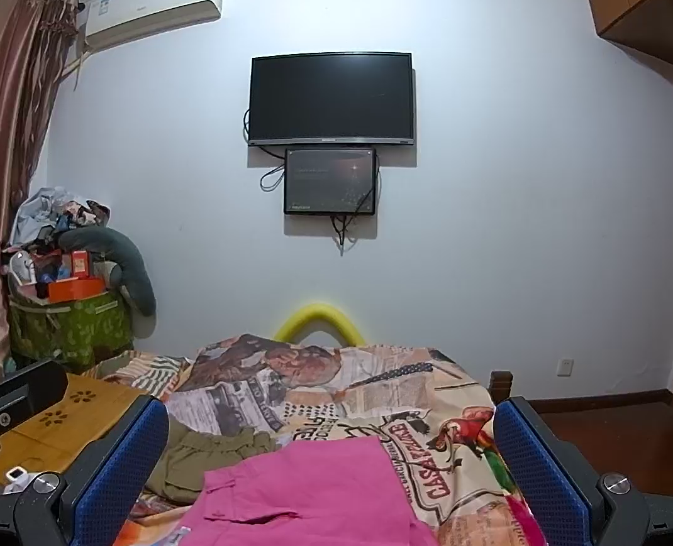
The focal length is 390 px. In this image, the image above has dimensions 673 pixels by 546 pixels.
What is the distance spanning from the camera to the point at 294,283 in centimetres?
178.5

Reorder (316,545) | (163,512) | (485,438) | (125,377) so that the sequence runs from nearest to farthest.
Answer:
(316,545) → (163,512) → (485,438) → (125,377)

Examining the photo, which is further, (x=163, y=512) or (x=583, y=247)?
(x=583, y=247)

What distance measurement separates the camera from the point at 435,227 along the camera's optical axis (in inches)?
66.94

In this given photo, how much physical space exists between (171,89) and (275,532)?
1.997 metres

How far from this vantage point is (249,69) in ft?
5.502

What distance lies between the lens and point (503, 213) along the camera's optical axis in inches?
65.48

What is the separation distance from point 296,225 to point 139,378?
3.178 ft

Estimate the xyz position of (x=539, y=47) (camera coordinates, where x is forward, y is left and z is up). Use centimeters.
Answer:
(152.9, -102.3, 115.4)

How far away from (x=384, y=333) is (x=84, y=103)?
83.80 inches

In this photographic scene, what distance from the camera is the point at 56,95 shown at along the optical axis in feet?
5.835

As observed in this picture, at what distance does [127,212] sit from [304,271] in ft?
3.286

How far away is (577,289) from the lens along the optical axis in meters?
1.678

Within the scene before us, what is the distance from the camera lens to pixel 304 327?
70.44 inches

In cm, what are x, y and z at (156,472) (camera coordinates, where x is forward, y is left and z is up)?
(56.4, 31.6, -34.6)

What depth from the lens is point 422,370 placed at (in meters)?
0.885

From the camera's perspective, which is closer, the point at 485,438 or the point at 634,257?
the point at 485,438

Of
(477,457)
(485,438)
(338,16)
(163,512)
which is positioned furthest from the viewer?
(338,16)

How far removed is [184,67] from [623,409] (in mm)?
3055

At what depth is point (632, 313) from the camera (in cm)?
166.1

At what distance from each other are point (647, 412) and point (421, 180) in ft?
6.107

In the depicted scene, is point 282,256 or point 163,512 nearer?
point 163,512

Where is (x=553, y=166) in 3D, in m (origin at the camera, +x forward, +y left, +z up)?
(1.610, -1.040, 0.524)
